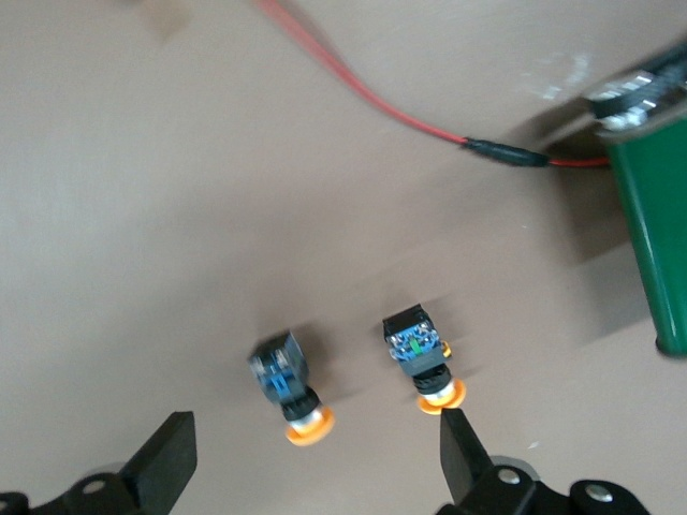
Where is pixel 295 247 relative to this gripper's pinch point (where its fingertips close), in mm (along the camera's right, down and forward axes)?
(-26, -73, 135)

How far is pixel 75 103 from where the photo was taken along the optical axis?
0.850 ft

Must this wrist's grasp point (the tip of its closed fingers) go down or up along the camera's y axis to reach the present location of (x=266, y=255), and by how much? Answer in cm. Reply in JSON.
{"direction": "up", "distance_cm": 6.7}

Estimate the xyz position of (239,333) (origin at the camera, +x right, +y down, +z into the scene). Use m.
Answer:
(-0.083, 0.055, 0.321)

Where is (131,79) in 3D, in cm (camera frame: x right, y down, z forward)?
(-13.4, -11.3, 25.6)

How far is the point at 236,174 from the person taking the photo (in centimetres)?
27.9

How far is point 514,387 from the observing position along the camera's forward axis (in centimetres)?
34.9

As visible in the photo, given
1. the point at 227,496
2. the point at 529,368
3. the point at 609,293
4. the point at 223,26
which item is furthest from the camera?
the point at 227,496

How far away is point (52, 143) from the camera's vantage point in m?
0.267

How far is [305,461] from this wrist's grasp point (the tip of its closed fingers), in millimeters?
235

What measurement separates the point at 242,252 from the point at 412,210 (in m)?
0.125

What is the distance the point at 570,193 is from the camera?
0.291 meters

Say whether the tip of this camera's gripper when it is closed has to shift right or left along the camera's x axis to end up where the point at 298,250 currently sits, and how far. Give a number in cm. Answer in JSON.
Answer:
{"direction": "left", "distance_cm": 2.4}

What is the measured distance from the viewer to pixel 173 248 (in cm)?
29.5

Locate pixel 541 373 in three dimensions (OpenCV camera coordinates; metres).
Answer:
(0.163, 0.093, 0.345)

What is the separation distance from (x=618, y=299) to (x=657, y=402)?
0.116 meters

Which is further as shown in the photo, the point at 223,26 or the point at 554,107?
the point at 554,107

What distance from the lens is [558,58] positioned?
10.29 inches

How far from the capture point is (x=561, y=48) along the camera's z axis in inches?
10.21

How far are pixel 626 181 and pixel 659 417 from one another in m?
0.260

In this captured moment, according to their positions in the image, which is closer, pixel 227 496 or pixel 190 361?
pixel 190 361

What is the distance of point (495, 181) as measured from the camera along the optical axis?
0.287 meters

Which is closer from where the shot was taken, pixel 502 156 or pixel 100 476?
pixel 100 476

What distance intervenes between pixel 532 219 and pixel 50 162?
331 millimetres

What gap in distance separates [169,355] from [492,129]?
29.0 centimetres

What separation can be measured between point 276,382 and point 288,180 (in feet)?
0.466

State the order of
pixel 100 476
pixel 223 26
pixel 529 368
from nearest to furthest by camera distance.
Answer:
1. pixel 100 476
2. pixel 223 26
3. pixel 529 368
